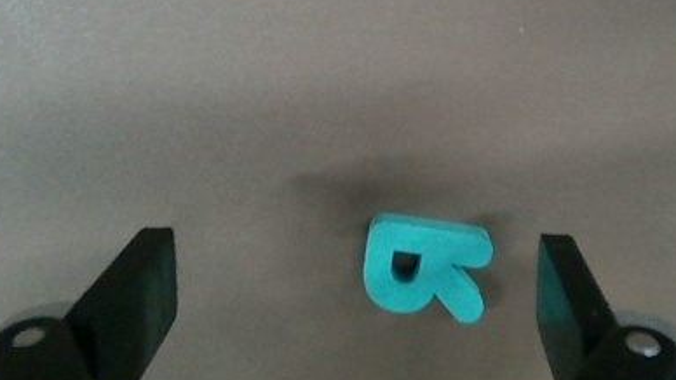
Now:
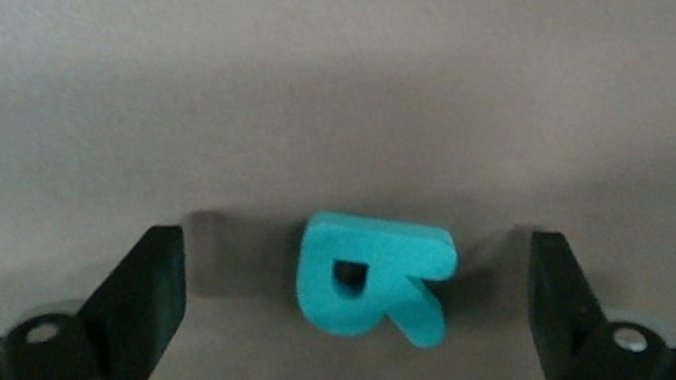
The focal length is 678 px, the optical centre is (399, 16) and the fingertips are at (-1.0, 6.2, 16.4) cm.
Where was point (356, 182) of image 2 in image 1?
[395, 181]
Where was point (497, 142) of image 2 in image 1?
[523, 149]
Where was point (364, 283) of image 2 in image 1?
[417, 270]
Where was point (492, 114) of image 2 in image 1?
[520, 127]
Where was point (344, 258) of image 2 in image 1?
[401, 250]
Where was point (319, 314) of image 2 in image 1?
[380, 295]
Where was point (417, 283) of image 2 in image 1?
[460, 270]
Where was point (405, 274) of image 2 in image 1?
[450, 263]
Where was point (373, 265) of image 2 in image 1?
[425, 255]
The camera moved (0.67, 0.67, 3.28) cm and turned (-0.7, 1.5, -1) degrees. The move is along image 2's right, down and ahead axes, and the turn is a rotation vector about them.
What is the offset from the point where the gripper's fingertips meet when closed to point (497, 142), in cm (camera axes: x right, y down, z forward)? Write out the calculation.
Match in image 1: (523, 149)
Lens distortion: small
Without the rotation = (523, 149) rotated by (0.7, -1.5, 1) degrees = (502, 142)
Parallax in x = 502 - 497 = 5 px, too small to triangulate
Depth ≈ 15.2 cm
Right of the camera = (x - centre x) · depth / focal length = (497 - 399) · 15.2 / 678 = 2.2 cm
Down from the camera = (y - centre y) · depth / focal length = (142 - 16) · 15.2 / 678 = 2.8 cm
From the fingertips = (right, down, depth) - fingertips = (2.2, 2.8, 15.2) - (-1.0, 6.2, 16.4) = (3.2, -3.4, -1.2) cm
Between the fingers? no
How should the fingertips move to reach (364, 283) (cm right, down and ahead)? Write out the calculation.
Match in image 1: (417, 270)
Lens distortion: small
Without the rotation = (417, 270) rotated by (0.7, -1.5, 1) degrees = (395, 261)
Parallax in x = 395 - 364 = 31 px
Pixels from centre = 395 - 399 = -4 px
Depth = (focal length · move right - pixels from centre · move ahead) / parallax = (678 · 0.67 - (-4) · 3.28) / 31 = (454.26 - (-13.12)) / 31 = 467.38 / 31 = 15.1 cm
Right of the camera = (x - centre x) · depth / focal length = (364 - 399) · 15.1 / 678 = -0.8 cm
Down from the camera = (y - centre y) · depth / focal length = (283 - 16) · 15.1 / 678 = 5.9 cm
From the fingertips = (right, down, depth) - fingertips = (-0.8, 5.9, 15.1) - (-1.0, 6.2, 16.4) = (0.2, -0.3, -1.3) cm
Between the fingers? yes
